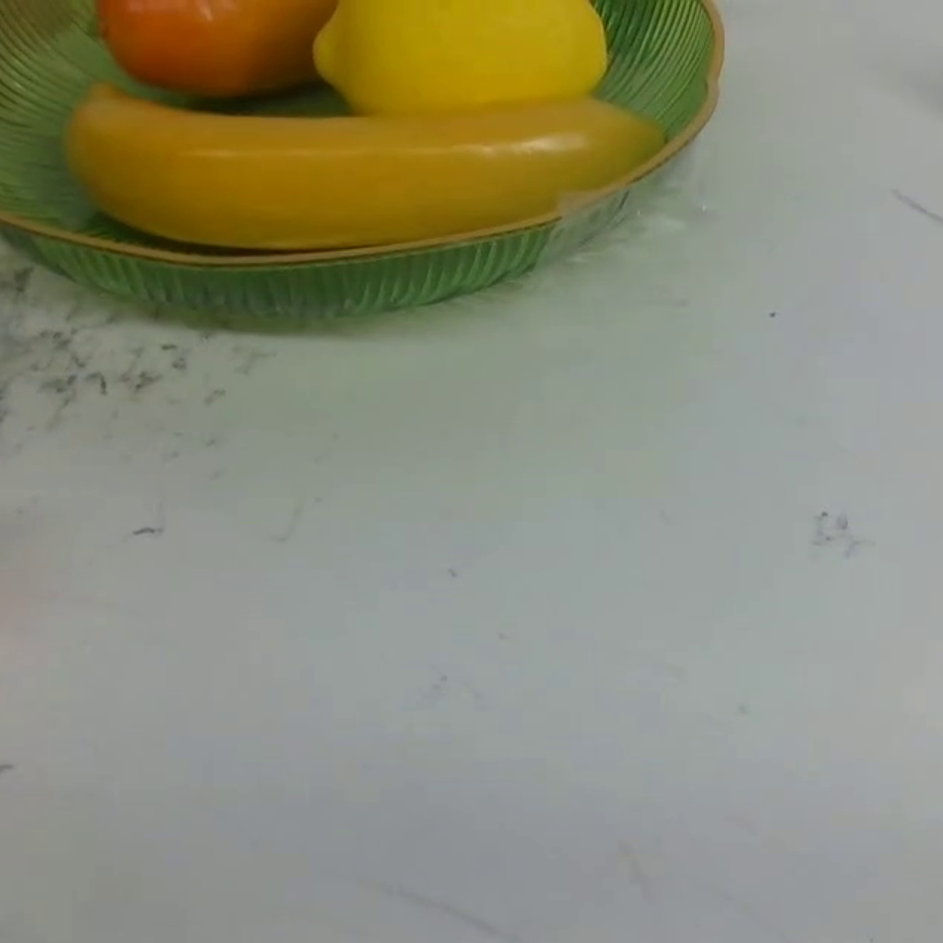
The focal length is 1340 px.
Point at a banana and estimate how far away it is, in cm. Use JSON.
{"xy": [207, 178], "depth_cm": 37.5}
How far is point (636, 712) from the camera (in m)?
0.274
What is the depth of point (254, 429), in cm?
34.3
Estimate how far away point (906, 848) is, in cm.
24.9
